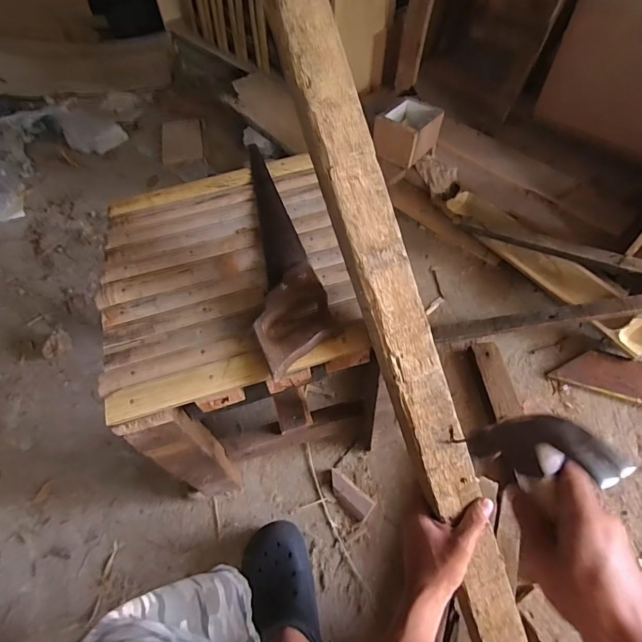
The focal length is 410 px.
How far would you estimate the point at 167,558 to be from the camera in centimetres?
71.7

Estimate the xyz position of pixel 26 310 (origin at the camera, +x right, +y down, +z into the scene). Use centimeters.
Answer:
(-74.6, -2.6, 104.2)

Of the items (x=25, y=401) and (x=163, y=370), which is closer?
(x=163, y=370)

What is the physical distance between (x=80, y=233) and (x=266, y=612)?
42.26 inches

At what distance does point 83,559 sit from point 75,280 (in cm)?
68.9

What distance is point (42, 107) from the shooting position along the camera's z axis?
1.54m

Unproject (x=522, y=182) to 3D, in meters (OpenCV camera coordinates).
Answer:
(0.523, -0.358, 1.065)

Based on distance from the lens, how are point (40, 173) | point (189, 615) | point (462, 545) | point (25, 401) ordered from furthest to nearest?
point (40, 173) > point (25, 401) > point (462, 545) > point (189, 615)

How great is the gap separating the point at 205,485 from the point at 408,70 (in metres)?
1.26

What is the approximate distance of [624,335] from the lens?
0.85 meters

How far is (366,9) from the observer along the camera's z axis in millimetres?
1129

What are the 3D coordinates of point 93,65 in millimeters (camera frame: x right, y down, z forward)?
(-933, -1047, 1687)

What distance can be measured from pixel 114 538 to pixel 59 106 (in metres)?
1.57

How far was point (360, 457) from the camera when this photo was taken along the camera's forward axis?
79.6 cm

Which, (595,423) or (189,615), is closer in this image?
(189,615)

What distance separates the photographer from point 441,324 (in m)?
0.93

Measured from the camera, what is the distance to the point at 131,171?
1.32 meters

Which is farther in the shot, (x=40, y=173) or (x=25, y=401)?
(x=40, y=173)

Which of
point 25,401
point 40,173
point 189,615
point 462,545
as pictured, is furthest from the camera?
point 40,173

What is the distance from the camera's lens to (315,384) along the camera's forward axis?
2.891ft

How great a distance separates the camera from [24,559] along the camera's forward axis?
72.3 cm

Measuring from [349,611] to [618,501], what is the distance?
506 millimetres

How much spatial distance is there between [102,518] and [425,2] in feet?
4.66
